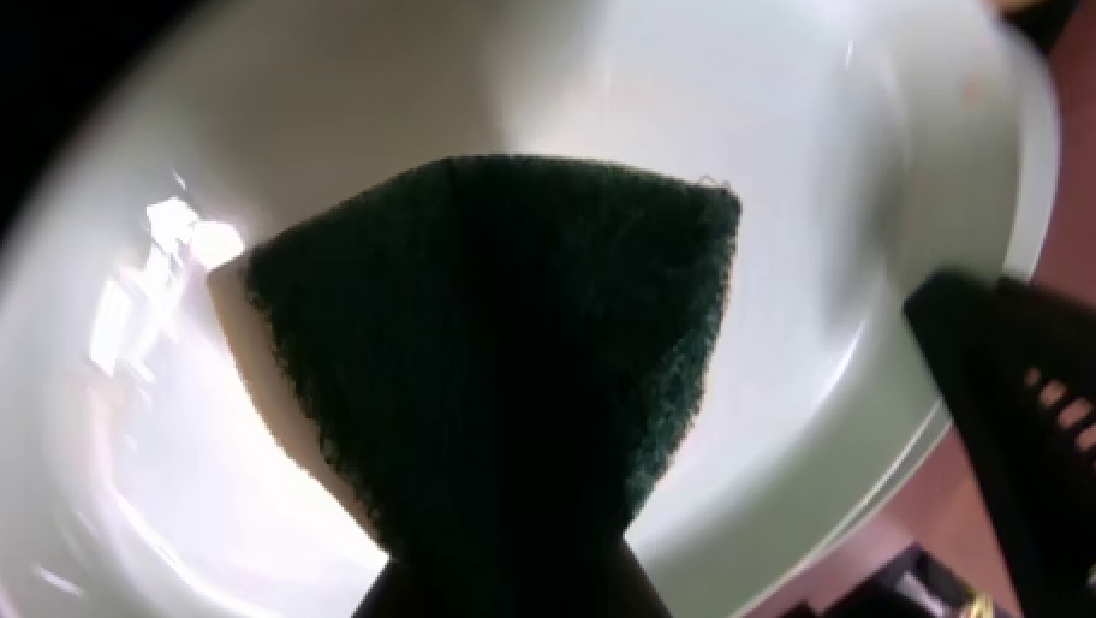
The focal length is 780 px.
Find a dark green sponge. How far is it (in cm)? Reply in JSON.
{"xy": [489, 304], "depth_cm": 7.6}
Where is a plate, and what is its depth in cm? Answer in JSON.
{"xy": [664, 1], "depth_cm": 12.5}
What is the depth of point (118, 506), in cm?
13.0
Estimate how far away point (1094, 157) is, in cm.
45.4
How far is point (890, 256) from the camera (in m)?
0.17
